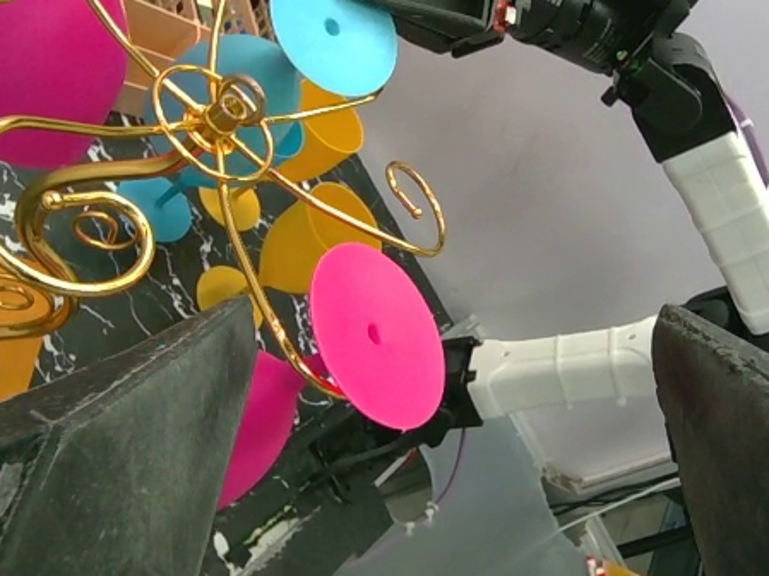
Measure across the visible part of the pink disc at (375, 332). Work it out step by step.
Real size ≈ 7.3 cm
Edges: (346, 245), (407, 428)
Size in the image = √((407 - 346)² + (428 - 245)²) = 193 px
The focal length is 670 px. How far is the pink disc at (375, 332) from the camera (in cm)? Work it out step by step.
Depth = focal length × real size / size in the image = 670 × 7.3 / 193 = 25.3 cm
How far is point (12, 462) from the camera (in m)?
0.07
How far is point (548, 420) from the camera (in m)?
0.96
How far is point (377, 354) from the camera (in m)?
0.25
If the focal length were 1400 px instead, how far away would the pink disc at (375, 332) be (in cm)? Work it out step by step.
Depth = focal length × real size / size in the image = 1400 × 7.3 / 193 = 53.0 cm
